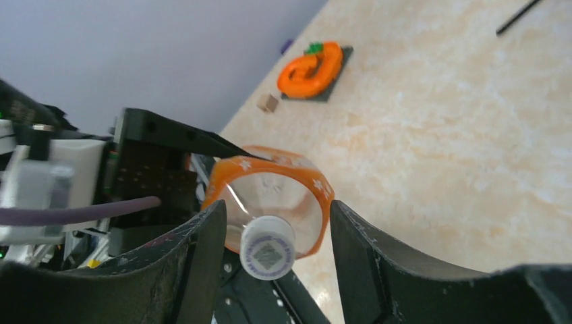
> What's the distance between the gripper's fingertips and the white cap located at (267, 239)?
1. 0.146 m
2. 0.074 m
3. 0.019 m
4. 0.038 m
3
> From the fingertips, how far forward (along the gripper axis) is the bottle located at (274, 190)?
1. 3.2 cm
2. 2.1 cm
1
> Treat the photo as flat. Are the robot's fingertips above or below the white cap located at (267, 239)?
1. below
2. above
2
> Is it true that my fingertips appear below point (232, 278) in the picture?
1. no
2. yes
1
